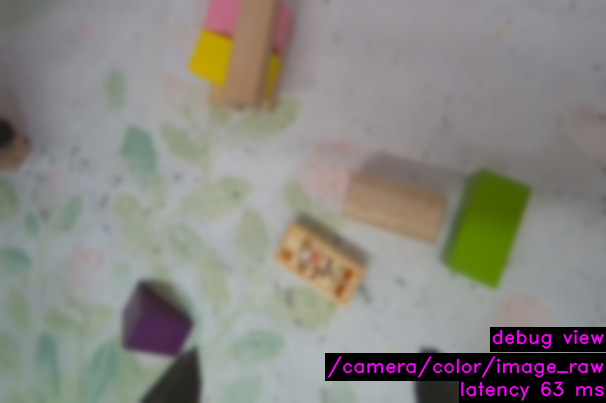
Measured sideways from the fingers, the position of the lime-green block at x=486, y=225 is 4 inches right.
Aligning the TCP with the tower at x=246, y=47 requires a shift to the left.
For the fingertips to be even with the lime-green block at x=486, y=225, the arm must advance 4 inches.
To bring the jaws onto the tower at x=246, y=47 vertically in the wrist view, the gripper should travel 2 inches up.
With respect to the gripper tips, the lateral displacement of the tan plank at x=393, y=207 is 2 inches right.
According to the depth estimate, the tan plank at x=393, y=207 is 9 inches from the camera.
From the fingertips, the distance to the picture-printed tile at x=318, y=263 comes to 6 inches.
